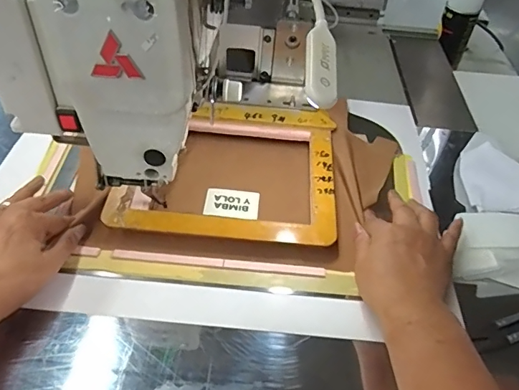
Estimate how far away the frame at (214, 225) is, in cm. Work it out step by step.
Opposite edges: (108, 193), (336, 212)
True size ≈ 26.3 cm
Apparent size = √((336 − 108)² + (212 − 193)²) = 229 px
Focal length ≈ 450 px
Distance = focal length × true size ÷ apparent size = 450 × 26.3 ÷ 229 = 51.7 cm
